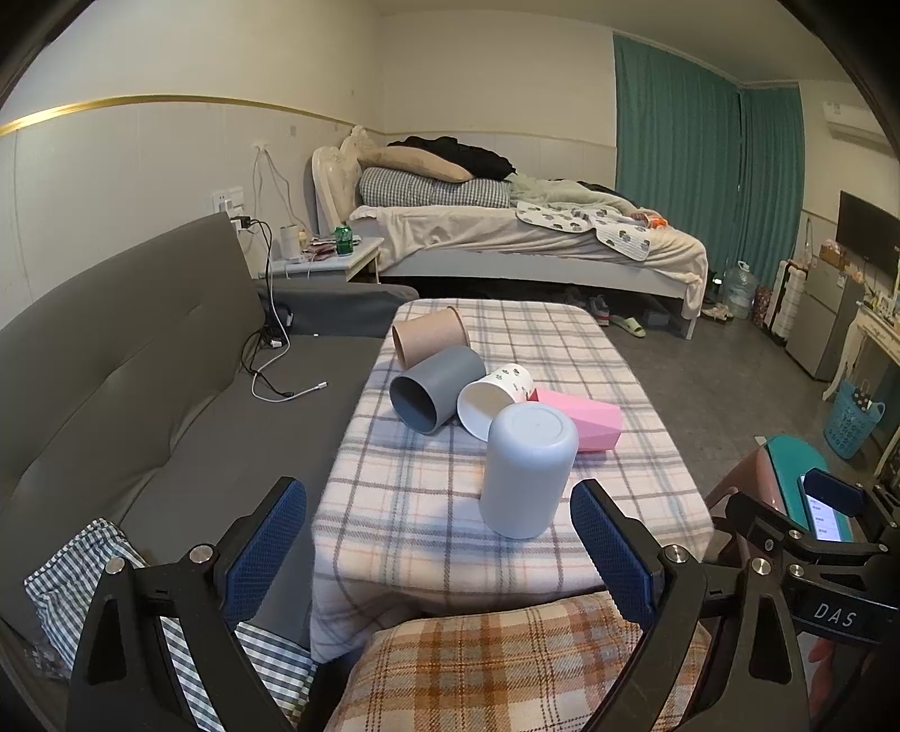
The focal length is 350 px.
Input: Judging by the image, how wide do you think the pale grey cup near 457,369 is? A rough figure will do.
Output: 6 cm.
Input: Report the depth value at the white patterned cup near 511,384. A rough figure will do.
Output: 36 cm.
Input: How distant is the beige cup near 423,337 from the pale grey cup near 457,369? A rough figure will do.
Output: 8 cm.
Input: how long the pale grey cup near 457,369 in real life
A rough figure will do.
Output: 12 cm.
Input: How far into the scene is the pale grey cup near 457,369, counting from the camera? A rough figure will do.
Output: 39 cm.
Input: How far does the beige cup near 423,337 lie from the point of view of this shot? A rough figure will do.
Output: 44 cm.
